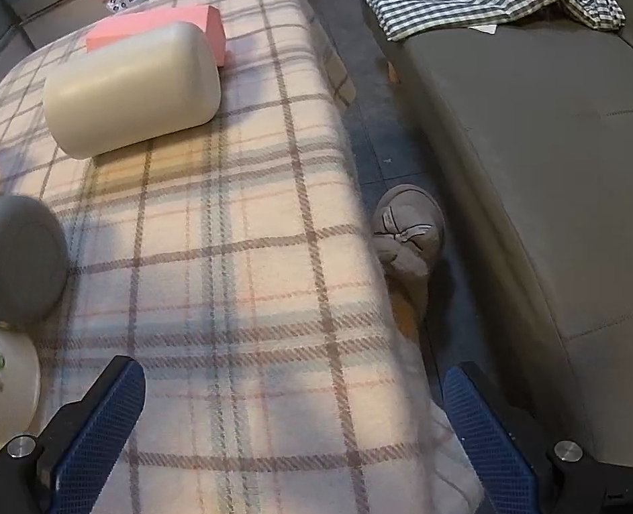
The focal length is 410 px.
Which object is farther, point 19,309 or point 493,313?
point 493,313

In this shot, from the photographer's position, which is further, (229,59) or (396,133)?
(396,133)

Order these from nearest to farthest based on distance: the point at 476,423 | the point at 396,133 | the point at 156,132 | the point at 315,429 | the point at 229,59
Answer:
1. the point at 476,423
2. the point at 315,429
3. the point at 156,132
4. the point at 229,59
5. the point at 396,133

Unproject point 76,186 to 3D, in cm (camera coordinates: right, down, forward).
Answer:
(-16.2, -4.7, 24.4)

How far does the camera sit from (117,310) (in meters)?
0.190

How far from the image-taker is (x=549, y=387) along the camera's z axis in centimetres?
35.9

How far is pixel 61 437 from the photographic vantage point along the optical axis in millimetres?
70

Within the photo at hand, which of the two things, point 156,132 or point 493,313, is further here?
point 493,313

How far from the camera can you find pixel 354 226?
0.195 m

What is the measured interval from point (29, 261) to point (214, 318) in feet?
0.328

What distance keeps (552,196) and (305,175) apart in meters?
0.346

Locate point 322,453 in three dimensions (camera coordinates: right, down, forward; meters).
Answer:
(0.003, 0.074, 0.145)

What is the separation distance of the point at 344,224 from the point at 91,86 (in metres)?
0.165

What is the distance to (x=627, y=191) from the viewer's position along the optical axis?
40.2cm

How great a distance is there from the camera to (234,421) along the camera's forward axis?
155mm

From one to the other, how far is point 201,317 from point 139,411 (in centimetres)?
7.9

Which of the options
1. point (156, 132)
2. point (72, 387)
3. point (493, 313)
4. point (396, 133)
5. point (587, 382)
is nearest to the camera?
point (72, 387)

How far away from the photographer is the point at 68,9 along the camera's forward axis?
1.384 metres

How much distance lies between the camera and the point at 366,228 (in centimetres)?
19.8

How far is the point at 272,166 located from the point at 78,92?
126 mm

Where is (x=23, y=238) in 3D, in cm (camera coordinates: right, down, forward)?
(-14.2, -0.8, 16.5)

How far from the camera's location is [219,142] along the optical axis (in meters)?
0.240

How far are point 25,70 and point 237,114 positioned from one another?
0.372 meters
